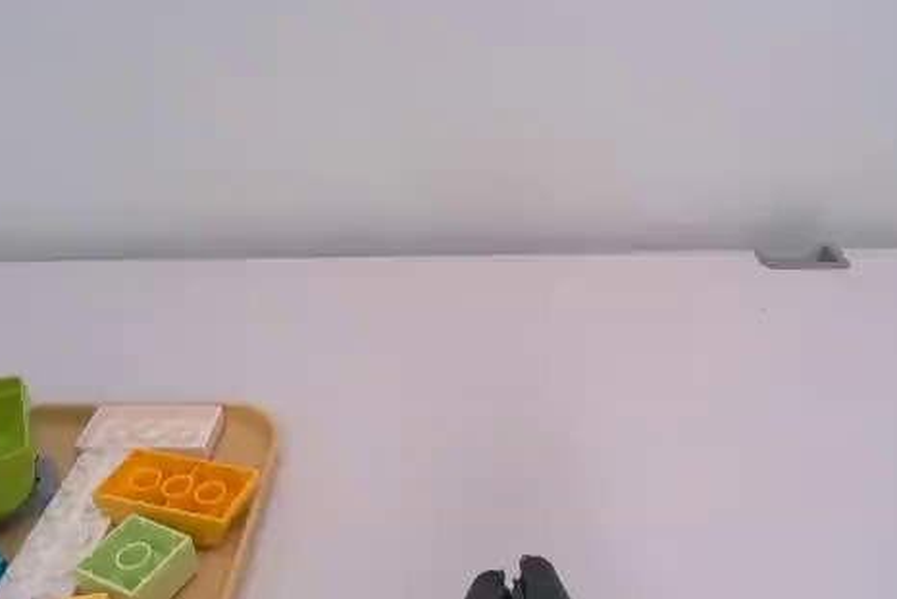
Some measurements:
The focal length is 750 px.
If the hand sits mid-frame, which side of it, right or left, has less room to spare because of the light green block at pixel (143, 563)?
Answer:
left
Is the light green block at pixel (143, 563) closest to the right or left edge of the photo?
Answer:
left
